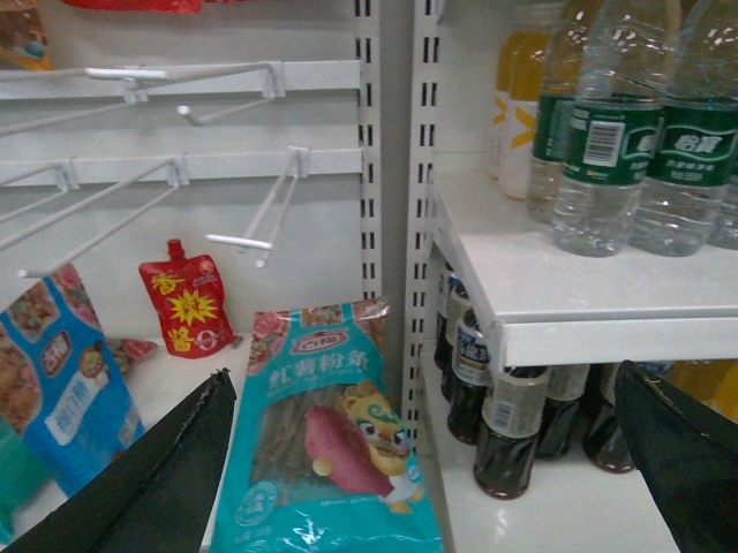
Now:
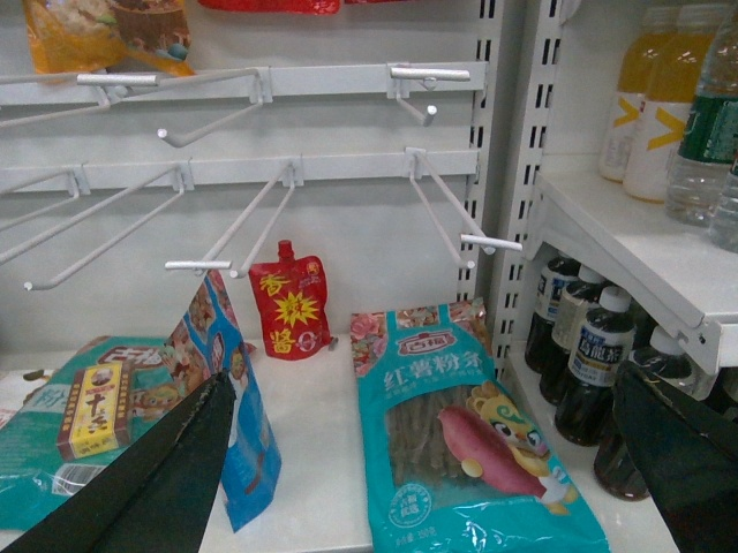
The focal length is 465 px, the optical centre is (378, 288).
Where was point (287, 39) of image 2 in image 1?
[159, 38]
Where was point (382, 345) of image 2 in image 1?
[280, 343]
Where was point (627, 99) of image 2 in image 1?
[501, 98]
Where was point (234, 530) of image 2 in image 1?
hidden
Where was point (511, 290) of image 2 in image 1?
[417, 289]
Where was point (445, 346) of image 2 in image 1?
[335, 344]
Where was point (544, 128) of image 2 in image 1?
[433, 126]
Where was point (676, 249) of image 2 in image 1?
[514, 248]
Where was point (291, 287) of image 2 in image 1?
[185, 286]
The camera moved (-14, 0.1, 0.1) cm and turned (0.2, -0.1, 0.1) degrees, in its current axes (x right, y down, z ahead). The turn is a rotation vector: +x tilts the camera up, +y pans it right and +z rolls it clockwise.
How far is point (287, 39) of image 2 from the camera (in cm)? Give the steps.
Same point in image 1: (159, 38)
Lens distortion: small
With the camera's turn undone = (159, 38) rotated by (-0.2, 0.1, -0.1) degrees = (160, 41)
Shift in x = 160 − 287 = -127 px
Pixels from centre = 160 − 378 = -218 px
Depth = (focal length × move right − pixels from centre × move ahead) ÷ shift = (465 × (-14) − (-218) × 0.1) ÷ (-127) = (-6510 − (-21.8)) ÷ (-127) = -6488.2 ÷ (-127) = 51.1 cm
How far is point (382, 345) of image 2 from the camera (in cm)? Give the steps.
Same point in image 1: (280, 343)
Lens distortion: small
With the camera's turn undone = (280, 343) rotated by (-0.2, 0.1, -0.1) degrees = (281, 345)
Shift in x = 281 − 382 = -101 px
Pixels from centre = 281 − 378 = -97 px
Depth = (focal length × move right − pixels from centre × move ahead) ÷ shift = (465 × (-14) − (-97) × 0.1) ÷ (-101) = (-6510 − (-9.7)) ÷ (-101) = -6500.3 ÷ (-101) = 64.4 cm
